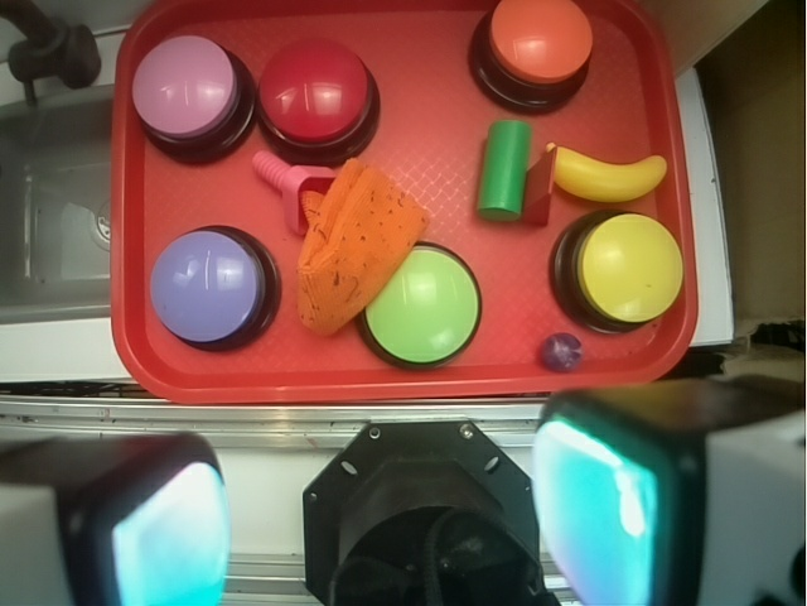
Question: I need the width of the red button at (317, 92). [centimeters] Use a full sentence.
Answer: The red button at (317, 92) is roughly 7.4 centimeters across.

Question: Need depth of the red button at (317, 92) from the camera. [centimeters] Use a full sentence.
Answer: The red button at (317, 92) is at a depth of 26.2 centimeters.

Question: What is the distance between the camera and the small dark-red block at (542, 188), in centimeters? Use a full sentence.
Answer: The small dark-red block at (542, 188) lies at roughly 25.9 centimeters from the camera.

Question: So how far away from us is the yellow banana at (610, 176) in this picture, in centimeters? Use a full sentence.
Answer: From the lens, the yellow banana at (610, 176) is about 27.7 centimeters away.

